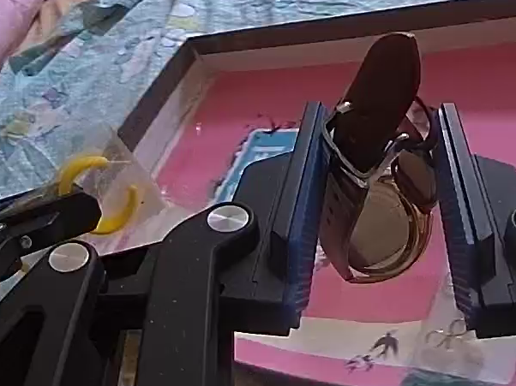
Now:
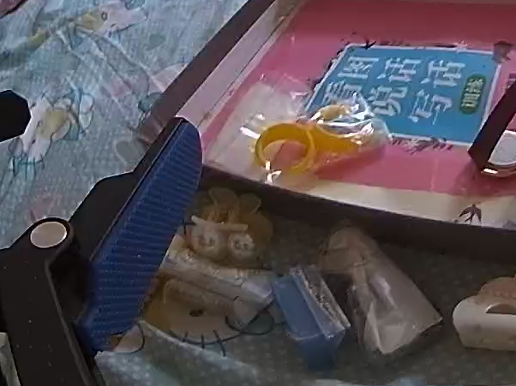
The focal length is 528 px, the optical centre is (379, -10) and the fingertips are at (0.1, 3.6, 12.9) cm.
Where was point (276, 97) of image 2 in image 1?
[176, 207]
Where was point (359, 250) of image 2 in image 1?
out of view
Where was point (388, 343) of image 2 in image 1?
out of view
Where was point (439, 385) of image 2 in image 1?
out of view
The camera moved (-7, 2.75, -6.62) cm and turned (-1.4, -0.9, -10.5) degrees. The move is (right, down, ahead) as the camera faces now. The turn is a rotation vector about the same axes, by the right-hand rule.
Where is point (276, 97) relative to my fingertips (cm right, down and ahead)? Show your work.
Match in image 1: (176, 207)
Lens distortion: too large to triangulate
Depth ~ 34.7 cm
Right of the camera ~ -7.0 cm
Down from the camera ~ 7.2 cm
From the fingertips = (right, down, depth) - fingertips = (-7.0, 7.2, 34.7) - (0.1, 3.6, 12.9) = (-7.1, 3.6, 21.8) cm
Would the fingertips close on that exact spot? no
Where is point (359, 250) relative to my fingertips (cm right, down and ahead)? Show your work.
Match in image 1: out of view, so can't triangulate
Depth ~ 23.0 cm
Right of the camera ~ -1.0 cm
Down from the camera ~ 12.4 cm
From the fingertips = (right, down, depth) - fingertips = (-1.0, 12.4, 23.0) - (0.1, 3.6, 12.9) = (-1.1, 8.8, 10.1) cm
Would the fingertips close on that exact spot? no
